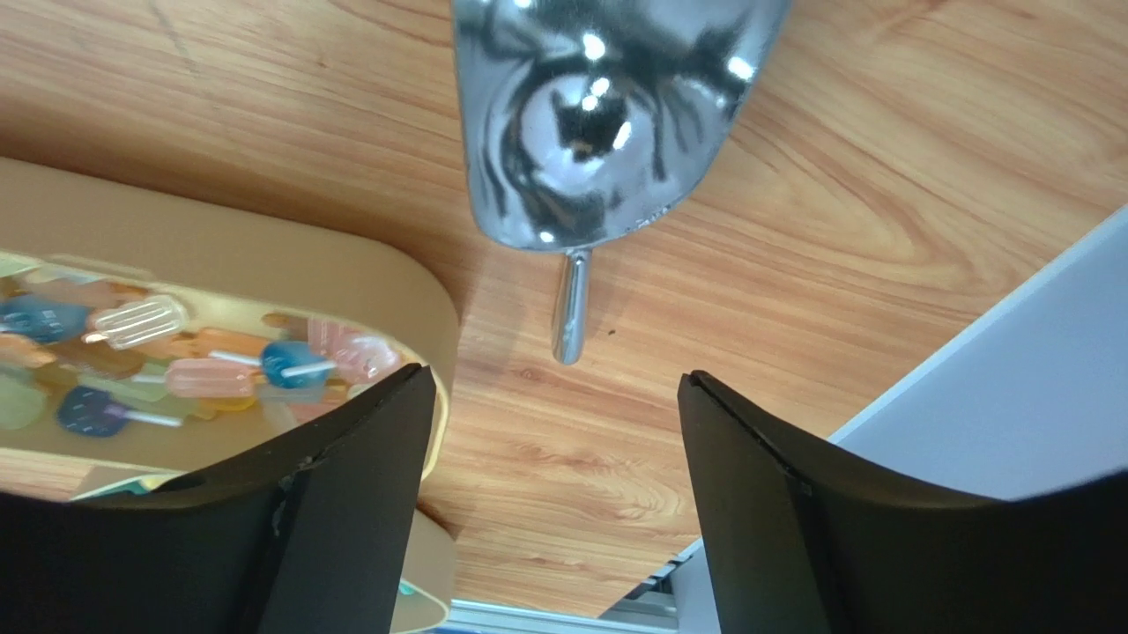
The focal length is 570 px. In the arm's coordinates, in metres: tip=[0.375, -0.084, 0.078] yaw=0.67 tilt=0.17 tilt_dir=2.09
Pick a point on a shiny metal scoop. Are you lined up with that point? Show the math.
Shiny metal scoop: pixel (604, 82)
Spot straight below the gripper: (551, 251)
Error right in the image ≈ 0.013 m
Error up in the image ≈ 0.068 m
Image right, in the arm's axes = (cos(yaw), sin(yaw)) = (cos(0.67), sin(0.67)) = (0.784, 0.621)
Image up, in the arm's axes = (-sin(yaw), cos(yaw)) = (-0.621, 0.784)
Move = error right × image right + error up × image up = 0.013 × (0.784, 0.621) + 0.068 × (-0.621, 0.784) = (-0.032, 0.061) m
New position = tip + move = (0.375, -0.084) + (-0.032, 0.061) = (0.343, -0.023) m
Length of the move = √((-0.032)² + 0.061²) = 0.069 m
Lined up (within 0.02 m)? 0.069 ≥ 0.02, so no
